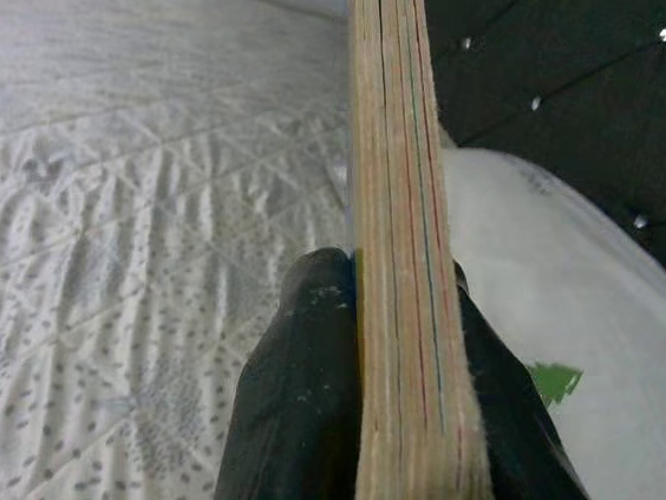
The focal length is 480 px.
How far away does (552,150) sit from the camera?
29.37 inches

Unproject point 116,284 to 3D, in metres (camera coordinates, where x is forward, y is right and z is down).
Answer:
(0.487, -0.220, 0.035)

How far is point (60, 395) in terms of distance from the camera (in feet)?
1.30

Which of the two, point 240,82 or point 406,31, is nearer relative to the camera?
point 406,31

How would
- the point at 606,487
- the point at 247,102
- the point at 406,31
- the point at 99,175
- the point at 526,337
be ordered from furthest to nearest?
1. the point at 247,102
2. the point at 99,175
3. the point at 526,337
4. the point at 606,487
5. the point at 406,31

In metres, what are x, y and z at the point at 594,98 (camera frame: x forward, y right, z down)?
(0.682, 0.379, -0.219)

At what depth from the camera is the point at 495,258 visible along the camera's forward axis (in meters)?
0.49

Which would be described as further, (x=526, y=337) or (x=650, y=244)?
(x=650, y=244)

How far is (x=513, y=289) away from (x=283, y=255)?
273mm

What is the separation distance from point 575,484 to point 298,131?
0.80m

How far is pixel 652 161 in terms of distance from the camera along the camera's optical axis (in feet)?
1.97

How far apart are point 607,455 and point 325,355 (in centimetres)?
39.9

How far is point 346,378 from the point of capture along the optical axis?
0.06 m

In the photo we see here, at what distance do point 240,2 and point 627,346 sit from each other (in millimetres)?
1092

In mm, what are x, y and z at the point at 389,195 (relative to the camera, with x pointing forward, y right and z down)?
(77, 9, -9)

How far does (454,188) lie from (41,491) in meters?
0.49

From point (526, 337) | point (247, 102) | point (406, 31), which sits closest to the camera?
point (406, 31)

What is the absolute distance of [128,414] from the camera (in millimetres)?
404

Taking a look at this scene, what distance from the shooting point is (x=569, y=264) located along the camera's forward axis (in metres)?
0.48

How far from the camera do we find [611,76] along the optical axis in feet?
2.17

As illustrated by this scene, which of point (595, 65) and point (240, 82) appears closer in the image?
point (595, 65)

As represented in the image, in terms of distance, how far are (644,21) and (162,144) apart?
671 millimetres

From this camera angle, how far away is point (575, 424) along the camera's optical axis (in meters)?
0.39
